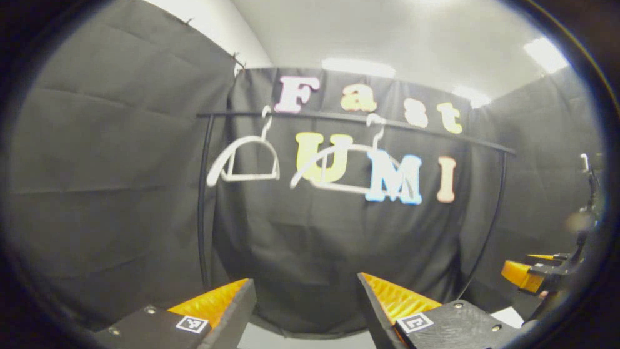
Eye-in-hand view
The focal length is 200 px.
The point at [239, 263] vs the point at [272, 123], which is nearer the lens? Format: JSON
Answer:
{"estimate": "point at [239, 263]"}
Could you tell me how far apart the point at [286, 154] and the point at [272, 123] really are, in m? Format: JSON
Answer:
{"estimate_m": 0.263}
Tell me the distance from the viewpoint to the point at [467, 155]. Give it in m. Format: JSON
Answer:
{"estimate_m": 0.937}
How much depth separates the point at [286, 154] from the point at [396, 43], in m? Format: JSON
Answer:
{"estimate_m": 0.827}
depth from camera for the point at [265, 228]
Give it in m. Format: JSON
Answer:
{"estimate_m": 1.021}
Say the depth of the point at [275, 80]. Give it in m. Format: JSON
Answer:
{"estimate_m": 1.261}
